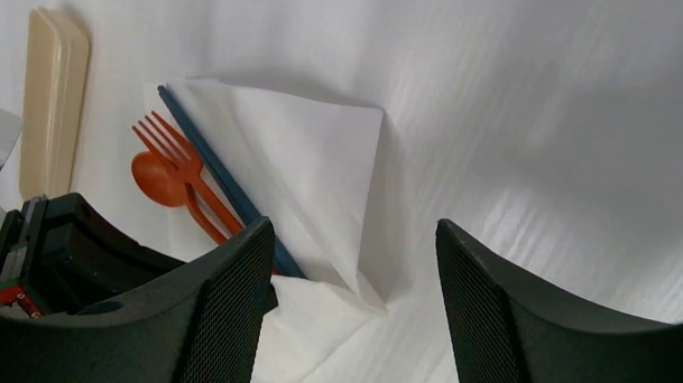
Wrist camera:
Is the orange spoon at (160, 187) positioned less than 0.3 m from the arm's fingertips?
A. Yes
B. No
A
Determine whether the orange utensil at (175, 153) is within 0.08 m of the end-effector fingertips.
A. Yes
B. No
B
